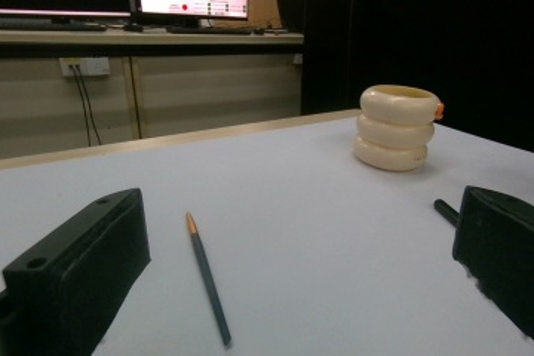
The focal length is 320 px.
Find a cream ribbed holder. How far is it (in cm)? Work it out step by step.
Position in the image: (401, 107)
Edge pixels: (356, 120), (432, 134)
Span in pixels = √((432 − 356)² + (134 − 120)²) = 77 px
Physical span ≈ 9.8 cm
Depth = focal length × physical span ÷ span in pixels = 320 × 9.8 ÷ 77 = 40.7 cm
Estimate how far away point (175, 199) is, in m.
0.345
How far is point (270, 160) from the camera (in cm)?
44.8
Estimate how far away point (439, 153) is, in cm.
50.8
